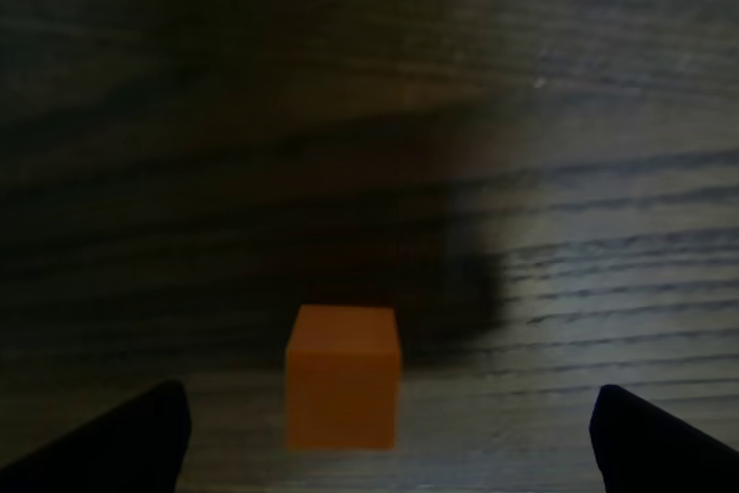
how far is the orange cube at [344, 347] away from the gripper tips 17 millimeters
